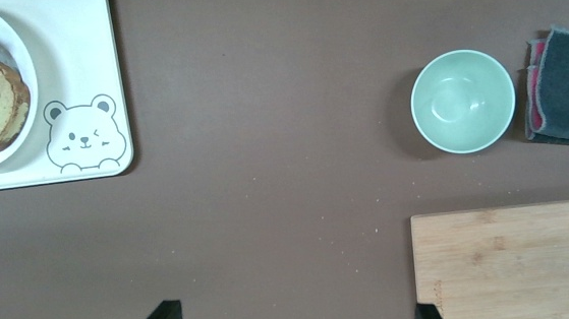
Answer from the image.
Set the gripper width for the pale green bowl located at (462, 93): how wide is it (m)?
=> 0.117
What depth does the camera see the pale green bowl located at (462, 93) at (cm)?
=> 49.6
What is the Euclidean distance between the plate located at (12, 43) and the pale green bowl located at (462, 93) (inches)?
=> 23.1
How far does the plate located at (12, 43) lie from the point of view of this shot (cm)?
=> 51.2
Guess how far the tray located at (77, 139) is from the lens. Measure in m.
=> 0.542
